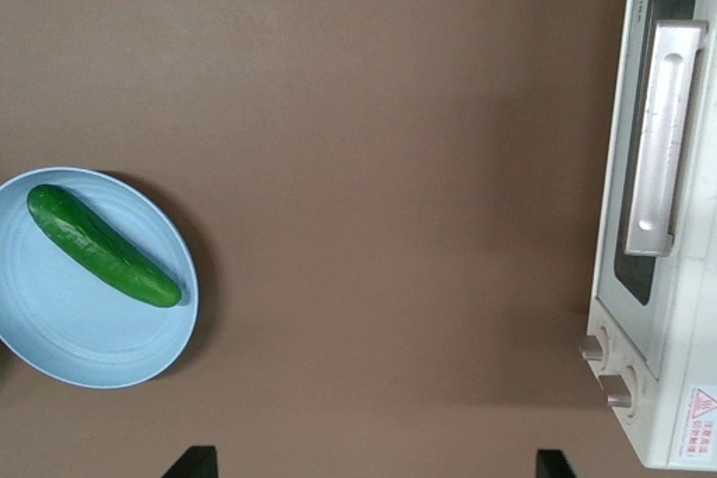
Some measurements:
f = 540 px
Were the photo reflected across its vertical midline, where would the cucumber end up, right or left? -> Right
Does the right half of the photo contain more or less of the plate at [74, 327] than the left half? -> Less
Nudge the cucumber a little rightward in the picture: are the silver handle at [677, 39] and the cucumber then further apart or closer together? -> Closer together
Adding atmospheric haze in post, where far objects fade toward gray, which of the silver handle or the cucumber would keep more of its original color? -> The silver handle
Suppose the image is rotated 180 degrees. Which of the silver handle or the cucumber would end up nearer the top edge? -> The cucumber
